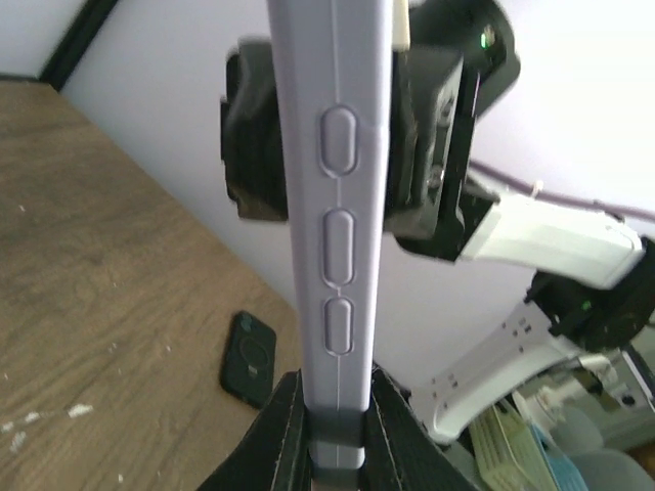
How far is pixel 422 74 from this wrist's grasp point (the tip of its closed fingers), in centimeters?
9.3

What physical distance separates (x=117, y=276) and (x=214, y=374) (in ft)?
0.56

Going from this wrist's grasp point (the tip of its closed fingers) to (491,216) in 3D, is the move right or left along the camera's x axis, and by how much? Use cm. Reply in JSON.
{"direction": "right", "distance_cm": 11.2}

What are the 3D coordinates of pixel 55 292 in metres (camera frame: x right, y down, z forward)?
(-0.289, 0.045, 0.415)

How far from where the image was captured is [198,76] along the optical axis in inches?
27.31

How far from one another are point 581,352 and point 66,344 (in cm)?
51.3

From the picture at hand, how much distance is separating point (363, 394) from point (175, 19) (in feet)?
2.54

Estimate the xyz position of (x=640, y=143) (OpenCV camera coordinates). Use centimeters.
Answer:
(50.4, -17.2, 64.8)

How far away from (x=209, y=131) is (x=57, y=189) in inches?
11.04

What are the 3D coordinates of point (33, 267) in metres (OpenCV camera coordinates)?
(-0.312, 0.019, 0.415)

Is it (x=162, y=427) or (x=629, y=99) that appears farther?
(x=629, y=99)

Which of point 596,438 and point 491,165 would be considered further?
point 596,438

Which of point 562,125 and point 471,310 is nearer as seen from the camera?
point 562,125

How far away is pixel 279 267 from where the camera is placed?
79.6 cm

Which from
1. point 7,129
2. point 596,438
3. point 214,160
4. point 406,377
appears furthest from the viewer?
point 596,438

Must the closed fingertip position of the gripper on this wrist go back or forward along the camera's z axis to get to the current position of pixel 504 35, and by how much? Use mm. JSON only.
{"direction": "forward", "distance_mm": 116}

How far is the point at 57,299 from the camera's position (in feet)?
1.35

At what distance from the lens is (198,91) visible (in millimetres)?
702

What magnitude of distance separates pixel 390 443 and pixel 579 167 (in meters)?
0.75

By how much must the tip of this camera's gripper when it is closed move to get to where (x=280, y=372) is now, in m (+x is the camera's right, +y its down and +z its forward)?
(-0.077, 0.151, 0.505)

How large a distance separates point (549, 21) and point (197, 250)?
2.155 ft

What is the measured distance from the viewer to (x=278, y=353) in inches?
24.77

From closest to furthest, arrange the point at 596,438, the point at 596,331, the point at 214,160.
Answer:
1. the point at 596,331
2. the point at 214,160
3. the point at 596,438

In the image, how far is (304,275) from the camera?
6.1 cm

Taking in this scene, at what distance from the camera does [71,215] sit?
1.656 feet

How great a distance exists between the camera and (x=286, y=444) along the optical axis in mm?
61

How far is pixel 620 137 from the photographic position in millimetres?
648
